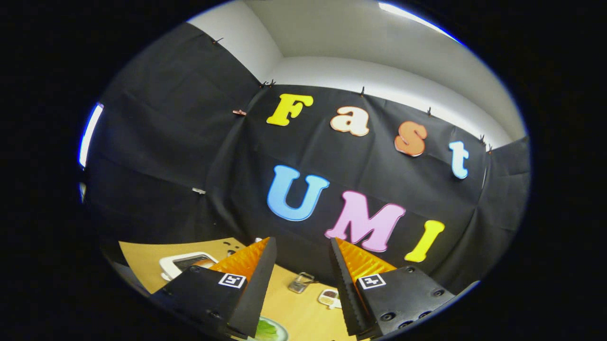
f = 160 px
Q: Where in the image can you see a black cloth wall?
A: (189,156)
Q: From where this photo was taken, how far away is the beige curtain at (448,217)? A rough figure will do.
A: This photo doesn't show any beige curtain.
Q: Can you tell if the spot at (381,157) is closer to the camera than the spot at (240,220)? Write 1 for yes and 0 for no.
A: 1
